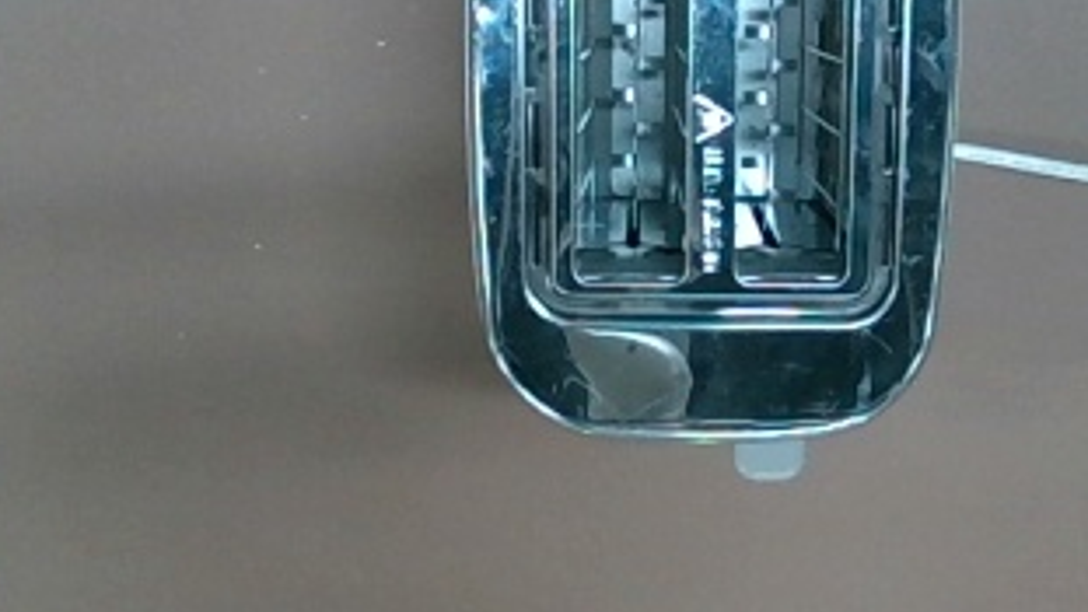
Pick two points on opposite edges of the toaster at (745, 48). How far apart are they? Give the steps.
True span ≈ 15.5 cm
Opposite edges: (467, 48), (956, 48)
Span in the image = 956 - 467 = 489 px
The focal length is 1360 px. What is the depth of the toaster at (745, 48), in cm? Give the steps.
Depth = focal length × true span / span in the image = 1360 × 15.5 / 489 = 43.1 cm
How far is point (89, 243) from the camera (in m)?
0.621
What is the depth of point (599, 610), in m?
0.646
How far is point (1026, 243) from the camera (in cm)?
61.8
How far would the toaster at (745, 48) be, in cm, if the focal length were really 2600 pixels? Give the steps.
Depth = focal length × true span / span in the image = 2600 × 15.5 / 489 = 82.4 cm
